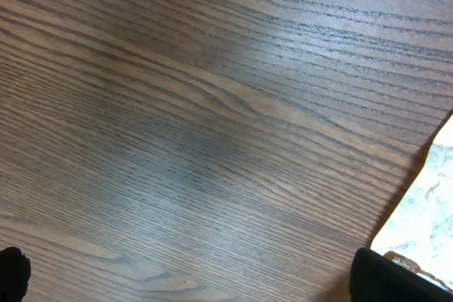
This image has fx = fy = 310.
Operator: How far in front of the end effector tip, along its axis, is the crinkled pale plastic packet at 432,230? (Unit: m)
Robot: 0.082 metres
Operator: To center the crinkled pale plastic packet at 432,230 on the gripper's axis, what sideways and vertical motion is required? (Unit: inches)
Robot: right 6.2 inches and down 2.1 inches
